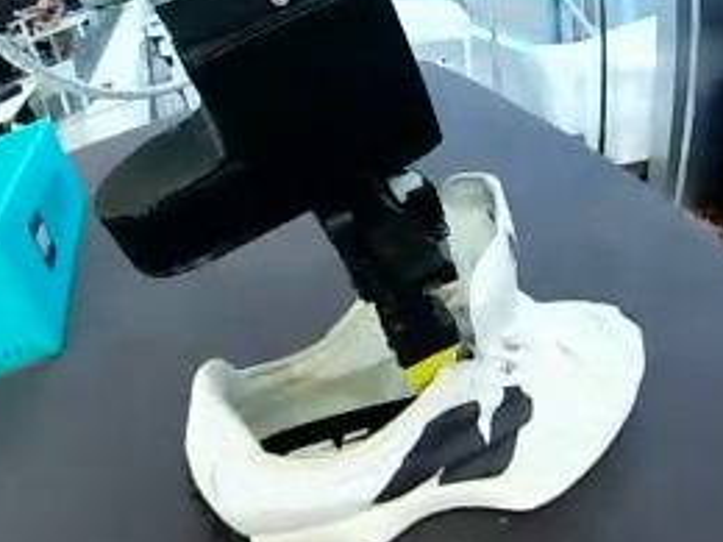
Distance of point (26, 448) from the lens?
Its depth is about 38.5 centimetres.
is point (79, 134) nearer to camera compared to point (246, 301)
Write 1 for yes and 0 for no.
0
Need the closer of point (215, 254) and point (321, 476) to the camera.
That's point (215, 254).
